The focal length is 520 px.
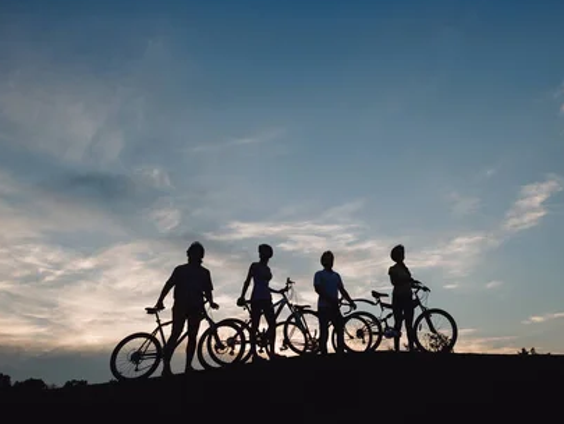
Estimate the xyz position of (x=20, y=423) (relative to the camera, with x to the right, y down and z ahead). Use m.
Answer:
(-3.89, 3.14, 8.04)

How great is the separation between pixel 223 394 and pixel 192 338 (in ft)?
7.33

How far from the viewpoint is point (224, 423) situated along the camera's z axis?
7648 millimetres

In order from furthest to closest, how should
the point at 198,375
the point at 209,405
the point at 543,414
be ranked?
the point at 198,375 → the point at 209,405 → the point at 543,414

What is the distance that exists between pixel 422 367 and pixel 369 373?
114 centimetres

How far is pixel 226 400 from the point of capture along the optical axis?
8869mm

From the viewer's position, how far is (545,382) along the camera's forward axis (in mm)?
9055

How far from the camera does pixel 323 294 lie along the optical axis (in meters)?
12.7

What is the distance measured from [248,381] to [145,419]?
2.51 metres

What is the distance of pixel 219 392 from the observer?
9421 mm

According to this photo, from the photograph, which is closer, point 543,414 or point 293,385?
point 543,414

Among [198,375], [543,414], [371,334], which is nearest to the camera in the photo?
[543,414]

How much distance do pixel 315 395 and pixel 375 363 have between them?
2.58m

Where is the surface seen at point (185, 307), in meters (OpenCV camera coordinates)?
(-2.01, 2.01, 11.06)

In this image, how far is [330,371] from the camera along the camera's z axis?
10.5m

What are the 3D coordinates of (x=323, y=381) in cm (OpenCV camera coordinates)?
(79, 317, 976)

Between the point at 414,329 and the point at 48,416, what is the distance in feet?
28.2

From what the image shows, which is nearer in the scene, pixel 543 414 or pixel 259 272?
pixel 543 414

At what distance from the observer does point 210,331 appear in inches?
464

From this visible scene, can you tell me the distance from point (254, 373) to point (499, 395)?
4.76 metres

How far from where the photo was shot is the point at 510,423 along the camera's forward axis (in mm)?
7054

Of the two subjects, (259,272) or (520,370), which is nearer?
(520,370)

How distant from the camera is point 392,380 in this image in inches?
376
